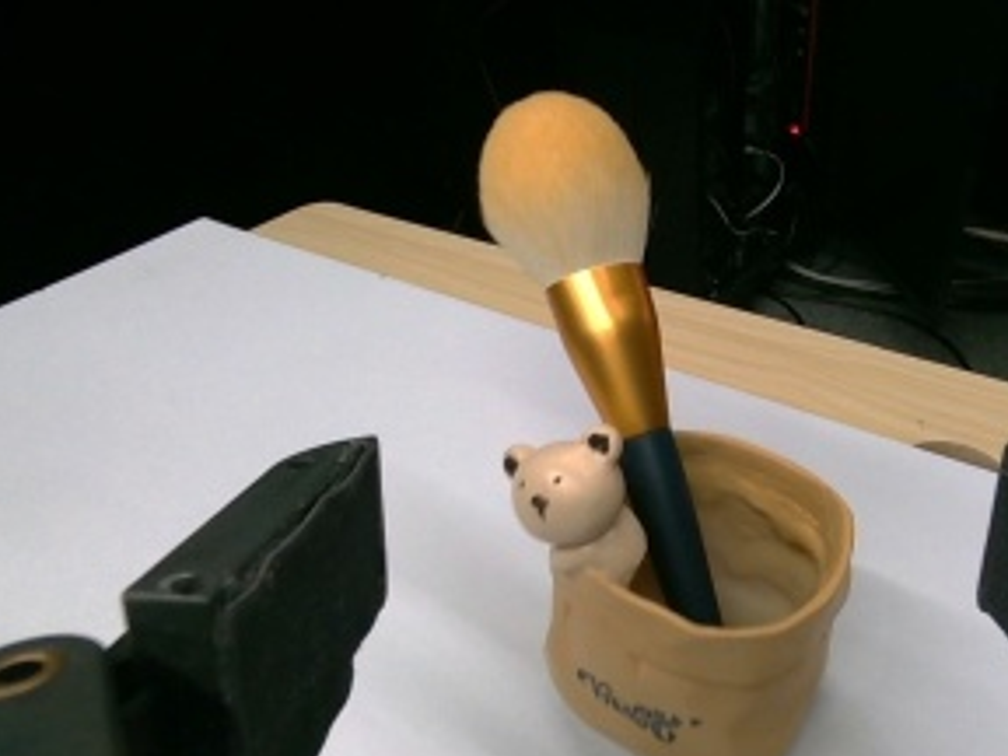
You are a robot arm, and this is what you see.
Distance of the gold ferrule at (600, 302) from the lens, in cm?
I'd say 20.1 cm.
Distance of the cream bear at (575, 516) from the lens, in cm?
I'd say 17.7 cm.
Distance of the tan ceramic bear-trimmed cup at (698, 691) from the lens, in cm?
I'd say 18.4 cm.
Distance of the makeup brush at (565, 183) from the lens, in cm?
I'd say 19.2 cm.
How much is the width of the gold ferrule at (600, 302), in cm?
I'd put it at 2.4 cm.
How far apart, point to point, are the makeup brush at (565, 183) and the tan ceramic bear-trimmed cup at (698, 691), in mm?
roughly 130 mm
